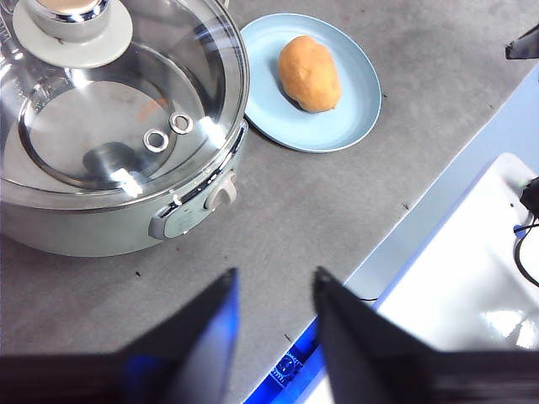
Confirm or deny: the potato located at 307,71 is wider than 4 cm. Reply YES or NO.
YES.
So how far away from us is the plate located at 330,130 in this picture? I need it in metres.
0.478 m.
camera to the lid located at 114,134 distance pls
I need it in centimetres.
Roughly 34.0 cm from the viewpoint.
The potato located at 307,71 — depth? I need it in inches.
Roughly 17.2 in from the viewpoint.
